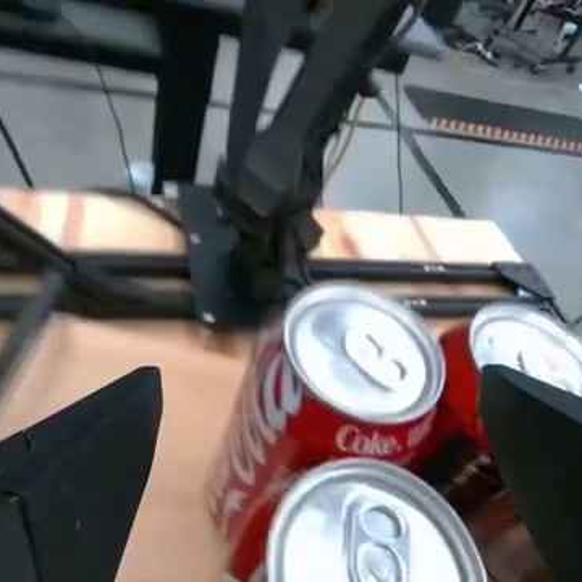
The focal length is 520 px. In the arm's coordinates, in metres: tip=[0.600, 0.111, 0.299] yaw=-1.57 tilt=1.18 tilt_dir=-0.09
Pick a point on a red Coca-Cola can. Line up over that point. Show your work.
Red Coca-Cola can: at (343, 377)
Going straight down, the gripper lands at: (286, 471)
Gap right in the image ≈ 0.017 m
Gap up in the image ≈ 0.031 m
Image right, in the arm's axes = (cos(yaw), sin(yaw)) = (cos(-1.57), sin(-1.57)) = (0.001, -1.000)
Image up, in the arm's axes = (-sin(yaw), cos(yaw)) = (1.000, 0.001)
Move = gap right * image right + gap up * image up = 0.017 * (0.001, -1.000) + 0.031 * (1.000, 0.001) = (0.031, -0.017) m
New position = tip + move = (0.600, 0.111) + (0.031, -0.017) = (0.631, 0.094) m
Distance to move = sqrt(0.031^2 + (-0.017)^2) = 0.035 m
Lined up before moving (within 0.02 m)? 0.035 >= 0.02, so no
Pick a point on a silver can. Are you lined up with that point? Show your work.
Silver can: at (366, 527)
Going straight down, the gripper lands at: (286, 471)
Gap right in the image ≈ 0.020 m
Gap up in the image ≈ -0.012 m
Image right, in the arm's axes = (cos(yaw), sin(yaw)) = (cos(-1.57), sin(-1.57)) = (0.001, -1.000)
Image up, in the arm's axes = (-sin(yaw), cos(yaw)) = (1.000, 0.001)
Move = gap right * image right + gap up * image up = 0.020 * (0.001, -1.000) + (-0.012) * (1.000, 0.001) = (-0.012, -0.020) m
New position = tip + move = (0.600, 0.111) + (-0.012, -0.020) = (0.588, 0.091) m
Distance to move = sqrt((-0.012)^2 + (-0.020)^2) = 0.023 m
Lined up (within 0.02 m)? 0.023 >= 0.02, so no
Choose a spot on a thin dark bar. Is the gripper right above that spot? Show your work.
Thin dark bar: at (31, 320)
Going straight down, the gripper lands at: (286, 471)
Gap right in the image ≈ -0.106 m
Gap up in the image ≈ 0.104 m
Image right, in the arm's axes = (cos(yaw), sin(yaw)) = (cos(-1.57), sin(-1.57)) = (0.001, -1.000)
Image up, in the arm's axes = (-sin(yaw), cos(yaw)) = (1.000, 0.001)
Move = gap right * image right + gap up * image up = -0.106 * (0.001, -1.000) + 0.104 * (1.000, 0.001) = (0.104, 0.106) m
New position = tip + move = (0.600, 0.111) + (0.104, 0.106) = (0.704, 0.217) m
Distance to move = sqrt(0.104^2 + 0.106^2) = 0.148 m
Lined up (within 0.02 m)? 0.148 >= 0.02, so no
